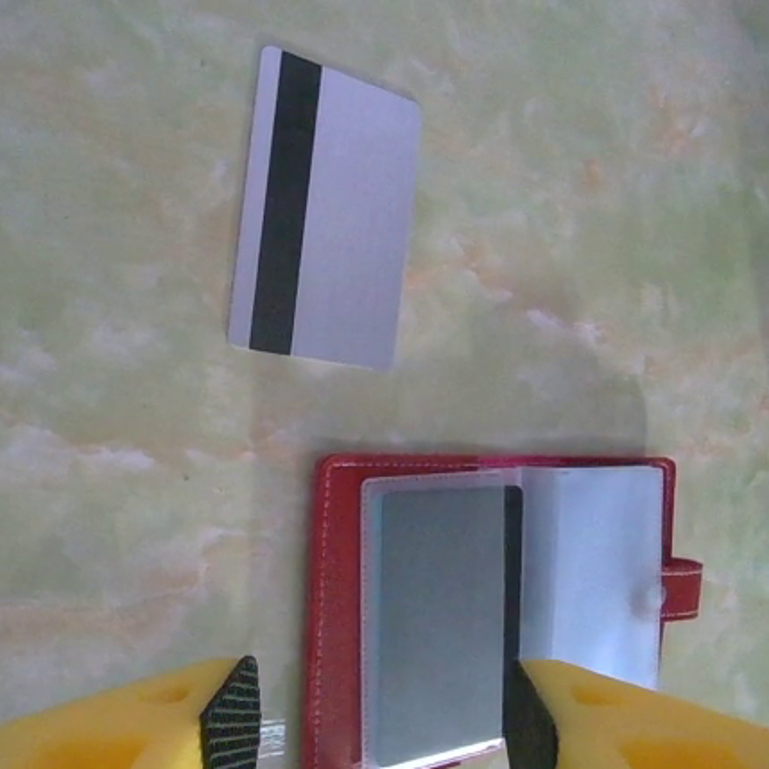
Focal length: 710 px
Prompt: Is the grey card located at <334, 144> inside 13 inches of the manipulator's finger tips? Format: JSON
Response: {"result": true}

